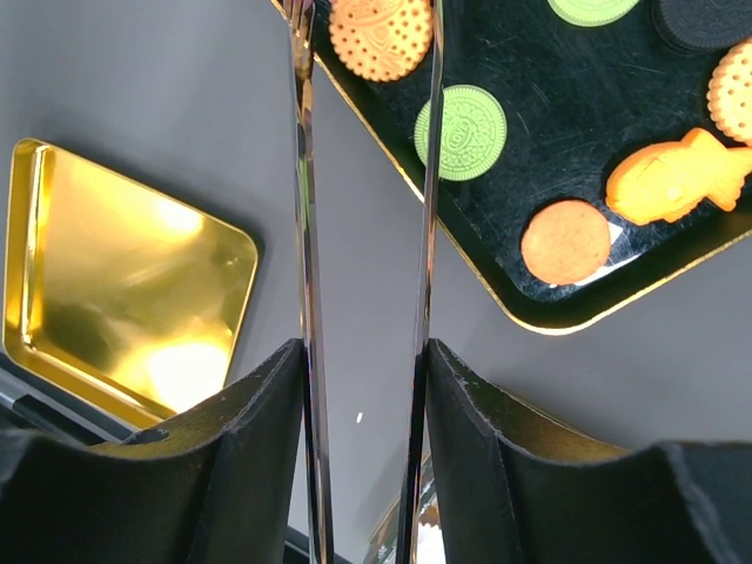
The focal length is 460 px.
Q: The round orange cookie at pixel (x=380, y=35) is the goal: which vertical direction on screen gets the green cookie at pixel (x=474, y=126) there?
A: up
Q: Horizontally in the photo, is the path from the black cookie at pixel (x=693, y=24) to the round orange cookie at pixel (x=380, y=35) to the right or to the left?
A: left
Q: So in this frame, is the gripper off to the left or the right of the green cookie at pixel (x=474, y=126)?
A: left
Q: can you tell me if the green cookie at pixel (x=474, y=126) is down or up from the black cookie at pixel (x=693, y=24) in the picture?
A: down
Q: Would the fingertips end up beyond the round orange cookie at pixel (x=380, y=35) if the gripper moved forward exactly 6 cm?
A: no
